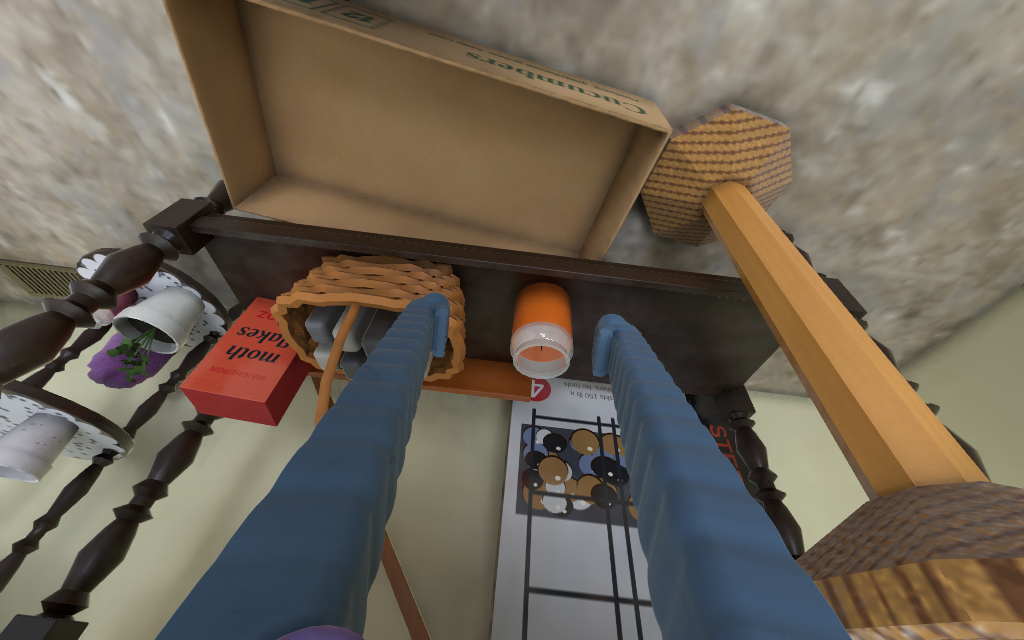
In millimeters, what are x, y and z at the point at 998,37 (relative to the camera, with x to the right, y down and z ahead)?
(598, -347, 442)

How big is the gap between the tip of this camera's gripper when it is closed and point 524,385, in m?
0.388

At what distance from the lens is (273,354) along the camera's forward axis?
1.850ft

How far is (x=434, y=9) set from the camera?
46.6cm

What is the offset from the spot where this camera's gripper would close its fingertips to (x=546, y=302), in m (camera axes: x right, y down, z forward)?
(0.042, -0.036, 0.216)

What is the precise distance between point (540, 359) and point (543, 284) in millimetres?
115

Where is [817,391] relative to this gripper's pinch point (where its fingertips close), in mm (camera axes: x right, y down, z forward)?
(251, 50, 2)

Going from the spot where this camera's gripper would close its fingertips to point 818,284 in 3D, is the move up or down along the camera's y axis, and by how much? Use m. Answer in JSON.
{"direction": "up", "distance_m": 0.046}

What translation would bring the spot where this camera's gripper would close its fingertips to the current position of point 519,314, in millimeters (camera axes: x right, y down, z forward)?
(3, -18, 221)

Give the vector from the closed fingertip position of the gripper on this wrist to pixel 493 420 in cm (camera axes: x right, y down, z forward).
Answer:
(-5.2, 22.8, 54.9)

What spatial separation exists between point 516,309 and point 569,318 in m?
0.081

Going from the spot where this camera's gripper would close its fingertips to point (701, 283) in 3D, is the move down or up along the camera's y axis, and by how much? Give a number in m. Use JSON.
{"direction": "up", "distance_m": 0.063}

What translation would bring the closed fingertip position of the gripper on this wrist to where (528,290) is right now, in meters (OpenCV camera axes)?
(0.017, -0.055, 0.245)

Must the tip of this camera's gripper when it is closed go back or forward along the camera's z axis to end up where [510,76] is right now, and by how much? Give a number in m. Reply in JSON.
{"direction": "forward", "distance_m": 0.111}

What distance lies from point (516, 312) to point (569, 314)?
0.079 meters

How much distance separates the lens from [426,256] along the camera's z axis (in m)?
0.507

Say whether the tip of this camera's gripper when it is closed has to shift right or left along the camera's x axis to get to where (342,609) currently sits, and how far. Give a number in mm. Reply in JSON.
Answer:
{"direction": "left", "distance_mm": 34}

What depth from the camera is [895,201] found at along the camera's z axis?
23.30 inches

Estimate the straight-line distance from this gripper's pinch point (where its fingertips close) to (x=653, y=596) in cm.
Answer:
22.4

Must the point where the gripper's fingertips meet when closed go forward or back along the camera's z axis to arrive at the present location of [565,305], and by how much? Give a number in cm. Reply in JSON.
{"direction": "forward", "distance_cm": 23.2}
